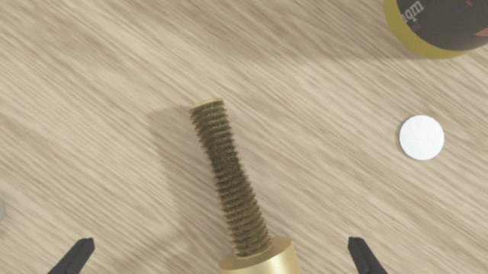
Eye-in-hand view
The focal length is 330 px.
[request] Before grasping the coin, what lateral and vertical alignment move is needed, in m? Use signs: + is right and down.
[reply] [0.108, -0.016]
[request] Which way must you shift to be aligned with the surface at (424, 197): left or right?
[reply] right
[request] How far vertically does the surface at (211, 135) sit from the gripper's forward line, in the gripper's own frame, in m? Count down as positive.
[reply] -0.026
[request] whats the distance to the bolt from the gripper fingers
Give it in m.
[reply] 0.038
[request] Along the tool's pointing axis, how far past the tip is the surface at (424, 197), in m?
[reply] 0.063
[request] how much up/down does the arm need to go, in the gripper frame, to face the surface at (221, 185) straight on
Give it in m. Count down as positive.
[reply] -0.002
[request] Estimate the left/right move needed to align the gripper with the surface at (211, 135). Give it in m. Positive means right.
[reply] -0.007
